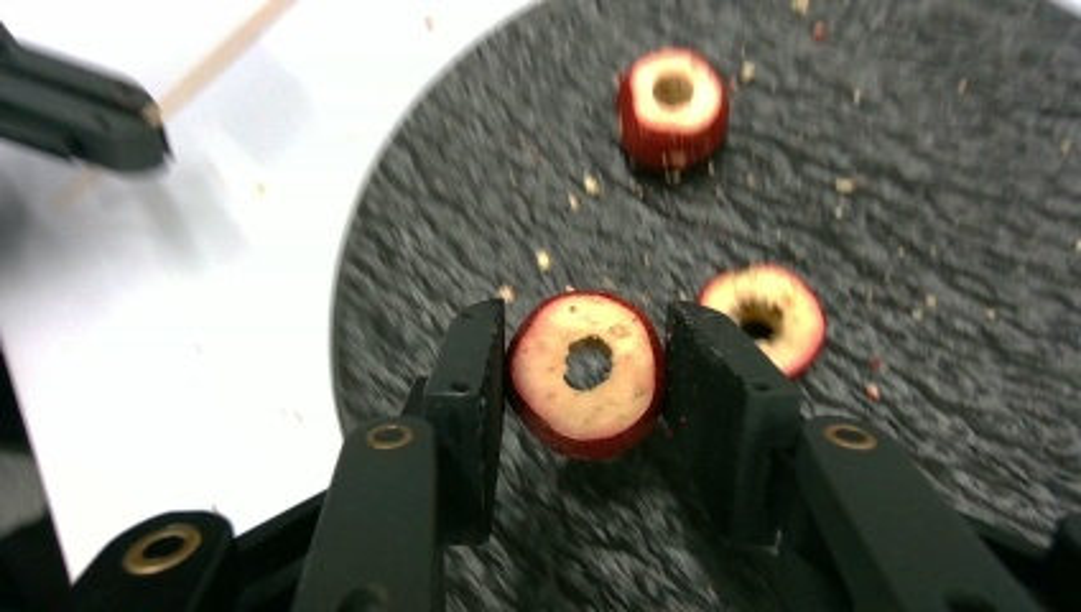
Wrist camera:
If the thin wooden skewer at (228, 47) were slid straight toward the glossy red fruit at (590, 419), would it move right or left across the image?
right
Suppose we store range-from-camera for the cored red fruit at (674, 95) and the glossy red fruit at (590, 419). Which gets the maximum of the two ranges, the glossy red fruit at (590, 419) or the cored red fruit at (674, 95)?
the cored red fruit
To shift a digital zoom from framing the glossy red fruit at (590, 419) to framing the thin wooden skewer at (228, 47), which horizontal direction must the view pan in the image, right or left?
left
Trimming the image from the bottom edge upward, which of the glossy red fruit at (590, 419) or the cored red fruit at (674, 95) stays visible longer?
the cored red fruit
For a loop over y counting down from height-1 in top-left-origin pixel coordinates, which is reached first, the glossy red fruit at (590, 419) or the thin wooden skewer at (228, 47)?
the glossy red fruit
